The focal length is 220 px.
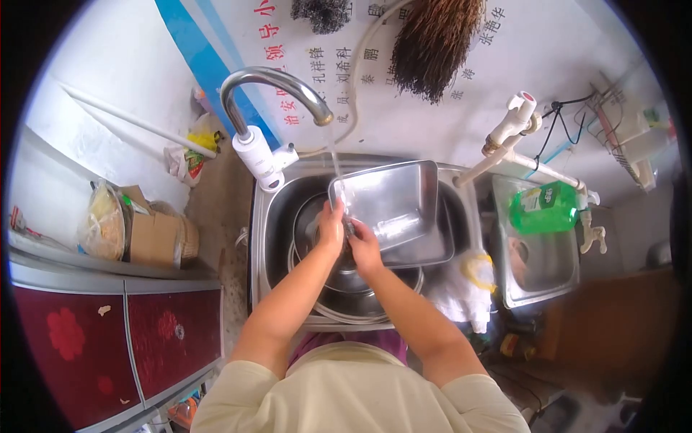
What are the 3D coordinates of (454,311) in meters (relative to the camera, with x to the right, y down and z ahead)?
(0.234, 0.184, 0.430)

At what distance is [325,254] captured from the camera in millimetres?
407

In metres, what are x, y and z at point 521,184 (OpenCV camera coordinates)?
(0.544, -0.140, 0.537)

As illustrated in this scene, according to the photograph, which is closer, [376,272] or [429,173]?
[376,272]

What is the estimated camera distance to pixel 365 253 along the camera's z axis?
16.32 inches

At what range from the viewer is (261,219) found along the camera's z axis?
0.460 m

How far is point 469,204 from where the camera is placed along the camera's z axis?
0.487 meters

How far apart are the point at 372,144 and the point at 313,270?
0.285m

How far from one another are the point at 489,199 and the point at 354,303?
49.5 centimetres

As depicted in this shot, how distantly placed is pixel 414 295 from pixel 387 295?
1.93 inches

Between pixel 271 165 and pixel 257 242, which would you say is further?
pixel 257 242

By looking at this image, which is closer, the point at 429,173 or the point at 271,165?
the point at 271,165

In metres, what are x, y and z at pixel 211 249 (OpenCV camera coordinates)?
(-0.900, 0.132, 1.254)

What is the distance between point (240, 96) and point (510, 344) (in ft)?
5.908

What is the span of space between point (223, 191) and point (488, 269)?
1513 millimetres

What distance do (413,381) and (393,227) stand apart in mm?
379

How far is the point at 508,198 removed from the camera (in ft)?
1.697

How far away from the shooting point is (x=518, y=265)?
57.0cm

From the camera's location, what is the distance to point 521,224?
19.18 inches

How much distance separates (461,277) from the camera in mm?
453

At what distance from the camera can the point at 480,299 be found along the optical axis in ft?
1.370
